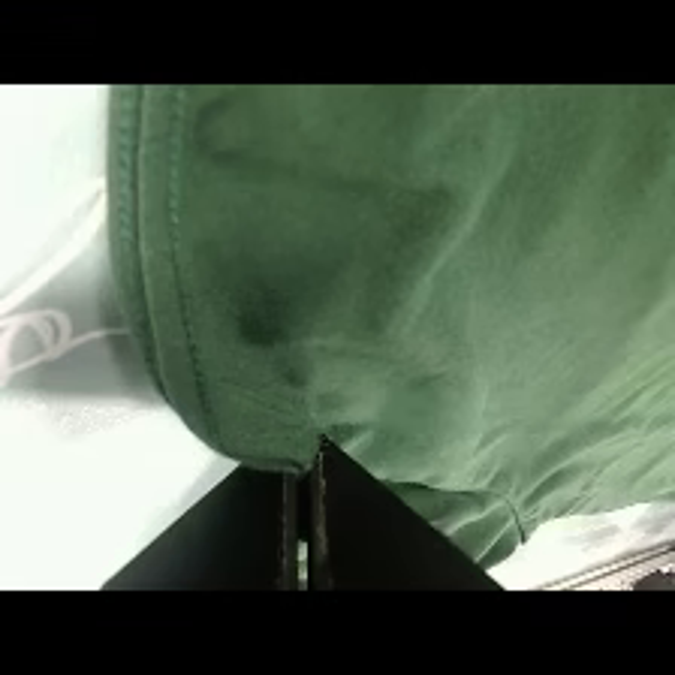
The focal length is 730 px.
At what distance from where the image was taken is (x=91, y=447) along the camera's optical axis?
0.482ft

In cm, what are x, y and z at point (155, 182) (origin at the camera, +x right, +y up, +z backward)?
(-2.4, 2.5, -10.9)

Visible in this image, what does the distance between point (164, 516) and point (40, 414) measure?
57mm

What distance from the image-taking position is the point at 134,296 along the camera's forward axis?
0.122 meters

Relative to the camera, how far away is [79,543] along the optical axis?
0.170 meters

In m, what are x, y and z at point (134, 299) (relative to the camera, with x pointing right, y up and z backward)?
(-0.031, 0.008, -0.123)

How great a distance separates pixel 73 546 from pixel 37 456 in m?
0.039

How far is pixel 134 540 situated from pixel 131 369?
0.210 feet

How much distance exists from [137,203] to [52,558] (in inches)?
3.87

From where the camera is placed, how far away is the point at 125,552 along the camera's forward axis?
183 millimetres

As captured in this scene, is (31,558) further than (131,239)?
Yes

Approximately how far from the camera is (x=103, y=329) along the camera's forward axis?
126 millimetres

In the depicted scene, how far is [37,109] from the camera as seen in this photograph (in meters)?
0.094

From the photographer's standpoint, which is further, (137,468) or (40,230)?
(137,468)

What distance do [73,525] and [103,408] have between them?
3.9 cm

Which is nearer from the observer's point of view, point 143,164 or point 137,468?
point 143,164

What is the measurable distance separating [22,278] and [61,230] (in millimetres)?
10

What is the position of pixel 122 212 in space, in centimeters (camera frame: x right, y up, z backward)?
(-2.9, 2.1, -11.0)

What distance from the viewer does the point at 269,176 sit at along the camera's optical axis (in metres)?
0.119

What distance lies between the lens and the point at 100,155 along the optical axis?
0.337 ft

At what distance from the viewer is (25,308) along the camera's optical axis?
4.51 inches
